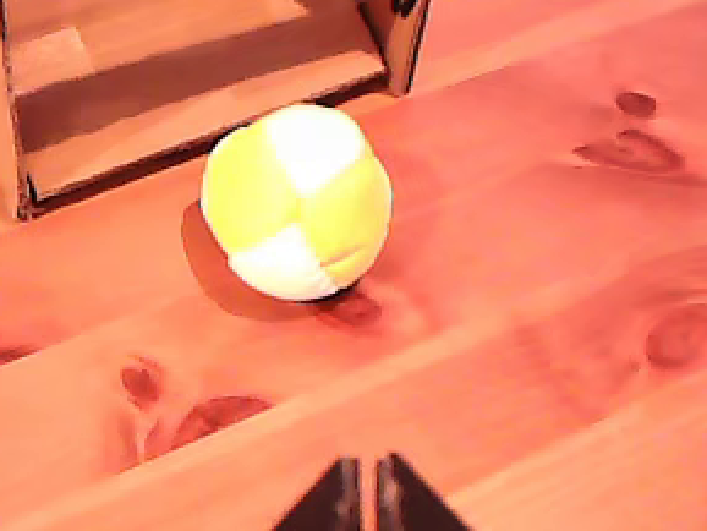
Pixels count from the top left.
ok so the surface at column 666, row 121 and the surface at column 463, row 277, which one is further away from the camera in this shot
the surface at column 666, row 121
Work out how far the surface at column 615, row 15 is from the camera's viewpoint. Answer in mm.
roughly 450 mm
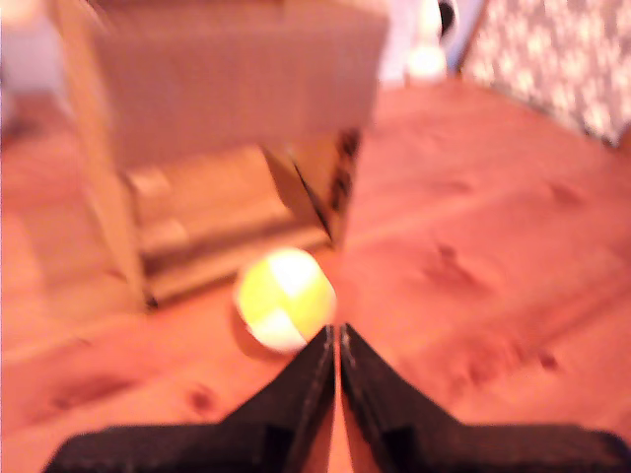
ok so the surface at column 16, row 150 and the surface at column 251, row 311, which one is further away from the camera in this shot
the surface at column 16, row 150
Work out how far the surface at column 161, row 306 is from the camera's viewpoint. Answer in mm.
roughly 283 mm
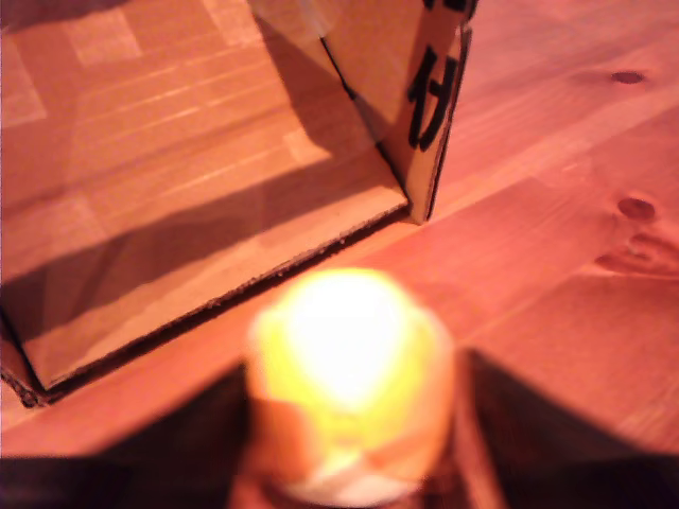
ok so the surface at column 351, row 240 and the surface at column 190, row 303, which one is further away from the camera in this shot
the surface at column 351, row 240
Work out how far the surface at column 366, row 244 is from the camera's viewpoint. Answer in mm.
roughly 183 mm
